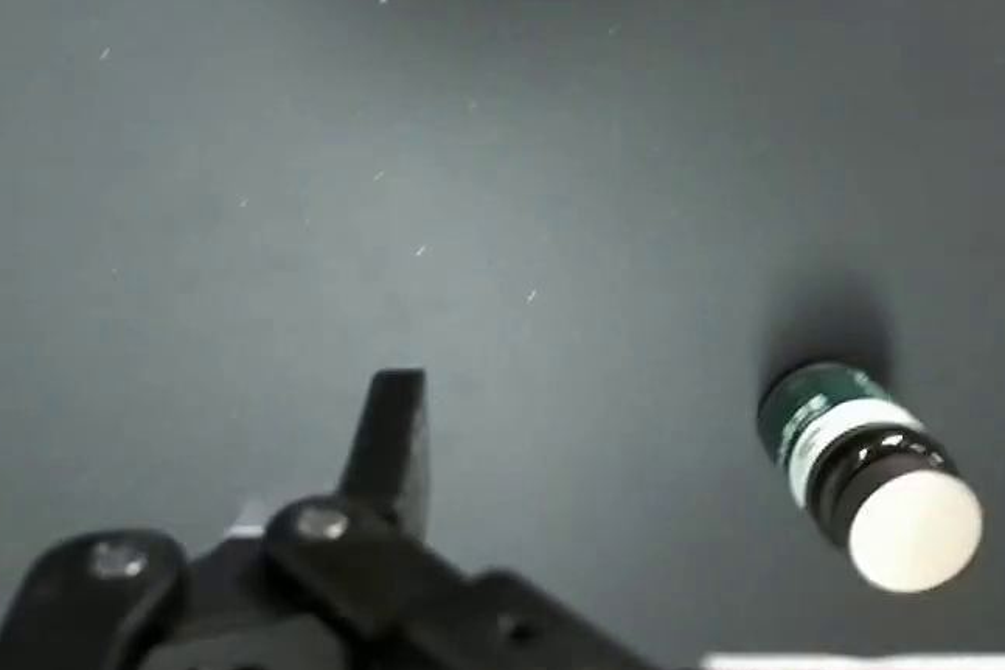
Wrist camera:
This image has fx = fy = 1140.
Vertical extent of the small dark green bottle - 12.6 centimeters
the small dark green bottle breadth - 6.0 centimeters
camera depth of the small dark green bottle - 46.2 centimeters
